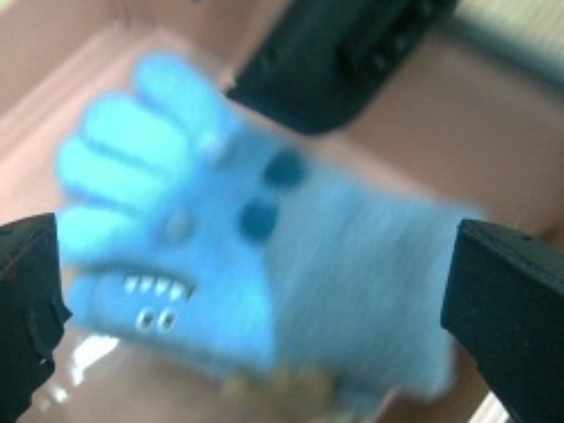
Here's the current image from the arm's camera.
- Assess if the spot at 195,353 is at a larger distance from the camera than the spot at 339,122. Yes or no?
- yes
- The spot at 311,298 and the spot at 341,110: which of them is farther from the lens?
- The spot at 311,298 is more distant.
- What is the distance between the camera and the spot at 556,222 (m)?
- Around 0.182 m.
- Camera-to-blue sock at 238,264 range (m)?
- Depth: 0.151 m.
